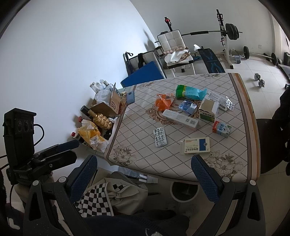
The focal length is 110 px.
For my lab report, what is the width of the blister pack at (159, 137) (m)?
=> 0.030 metres
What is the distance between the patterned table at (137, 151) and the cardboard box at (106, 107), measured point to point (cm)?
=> 18.0 centimetres
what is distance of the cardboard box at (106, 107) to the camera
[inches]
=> 14.2 inches
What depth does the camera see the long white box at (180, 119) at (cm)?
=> 27.8 centimetres
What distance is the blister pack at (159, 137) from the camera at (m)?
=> 0.289 metres
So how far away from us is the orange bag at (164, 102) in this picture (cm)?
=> 32.5 centimetres
